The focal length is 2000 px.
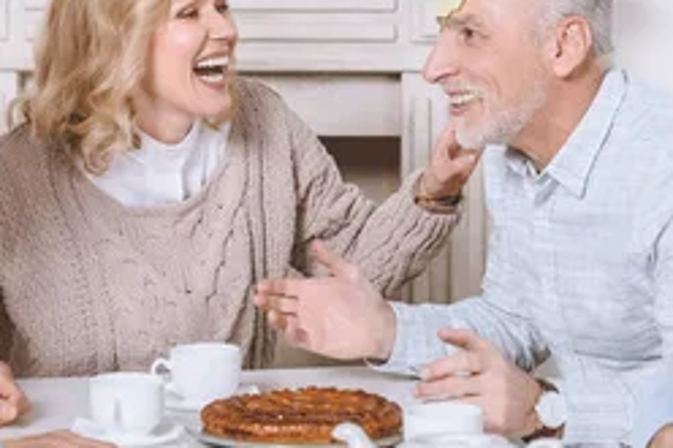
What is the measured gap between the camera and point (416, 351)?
8.86ft

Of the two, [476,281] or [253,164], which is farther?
[476,281]

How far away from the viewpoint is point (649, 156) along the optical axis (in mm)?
2623

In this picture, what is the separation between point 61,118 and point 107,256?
0.72ft

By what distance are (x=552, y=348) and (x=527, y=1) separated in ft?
1.59

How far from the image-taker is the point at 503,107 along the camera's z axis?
9.04ft

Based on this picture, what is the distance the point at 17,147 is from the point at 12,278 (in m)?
0.20

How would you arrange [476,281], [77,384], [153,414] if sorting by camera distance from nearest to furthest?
[153,414] < [77,384] < [476,281]

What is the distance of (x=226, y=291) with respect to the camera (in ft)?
9.72

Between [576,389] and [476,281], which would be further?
[476,281]

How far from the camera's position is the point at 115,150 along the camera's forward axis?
2.94 m

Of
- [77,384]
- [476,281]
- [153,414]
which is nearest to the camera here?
[153,414]

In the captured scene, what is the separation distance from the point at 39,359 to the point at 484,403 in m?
0.82

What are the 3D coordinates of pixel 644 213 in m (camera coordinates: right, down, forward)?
(0.40, -0.01, 2.58)

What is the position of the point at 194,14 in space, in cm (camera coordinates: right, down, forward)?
(-21, -32, 300)

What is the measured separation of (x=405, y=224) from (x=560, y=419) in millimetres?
820

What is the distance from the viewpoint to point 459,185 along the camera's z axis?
3.08 m

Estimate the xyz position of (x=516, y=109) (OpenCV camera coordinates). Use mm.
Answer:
(249, -157, 2755)

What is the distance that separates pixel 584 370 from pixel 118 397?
695 millimetres

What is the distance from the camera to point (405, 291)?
4.13 m

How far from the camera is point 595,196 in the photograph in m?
2.65

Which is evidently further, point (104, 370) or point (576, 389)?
point (104, 370)

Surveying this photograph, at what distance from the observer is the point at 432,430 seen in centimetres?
205
